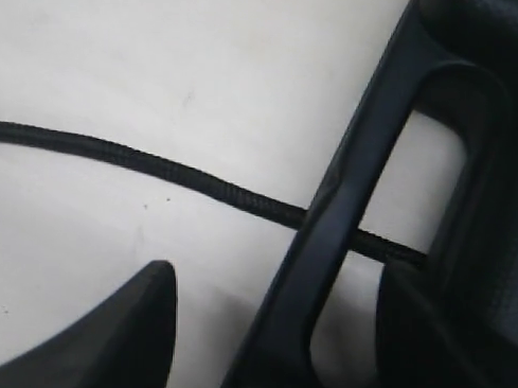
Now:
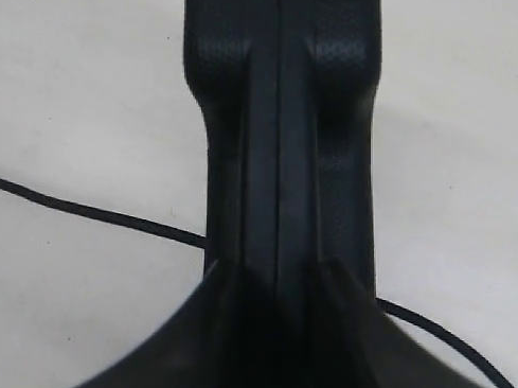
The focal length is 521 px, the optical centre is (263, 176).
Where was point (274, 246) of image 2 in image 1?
moved
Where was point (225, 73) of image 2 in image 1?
moved
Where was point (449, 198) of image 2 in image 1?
out of view
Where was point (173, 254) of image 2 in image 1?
out of view
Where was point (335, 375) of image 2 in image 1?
on the gripper
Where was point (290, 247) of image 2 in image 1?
moved
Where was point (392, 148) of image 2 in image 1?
out of view
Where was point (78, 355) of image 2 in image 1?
out of view
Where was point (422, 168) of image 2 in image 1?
out of view
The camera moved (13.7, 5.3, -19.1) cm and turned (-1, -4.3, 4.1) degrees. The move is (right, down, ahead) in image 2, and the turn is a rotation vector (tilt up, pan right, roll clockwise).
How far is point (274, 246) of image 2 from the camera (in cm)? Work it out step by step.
Match in image 1: it moved, so can't triangulate
Depth ≈ 11.7 cm
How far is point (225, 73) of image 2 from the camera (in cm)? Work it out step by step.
Match in image 1: it moved, so can't triangulate
Depth ≈ 14.0 cm
